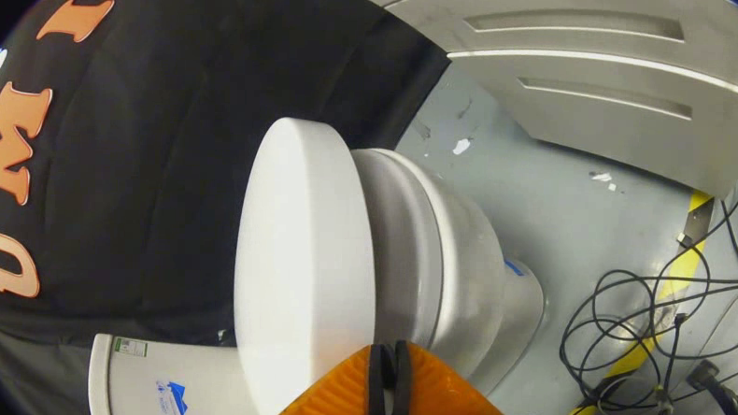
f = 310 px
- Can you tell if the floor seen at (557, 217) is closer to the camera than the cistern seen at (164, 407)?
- no
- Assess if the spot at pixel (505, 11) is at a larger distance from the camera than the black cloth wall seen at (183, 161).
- no
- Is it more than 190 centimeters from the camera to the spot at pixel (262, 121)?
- no
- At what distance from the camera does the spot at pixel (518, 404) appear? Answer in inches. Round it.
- approximately 17 inches
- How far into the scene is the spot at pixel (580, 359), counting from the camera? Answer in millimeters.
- approximately 380 millimeters
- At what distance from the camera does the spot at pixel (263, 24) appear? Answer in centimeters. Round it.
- approximately 68 centimeters
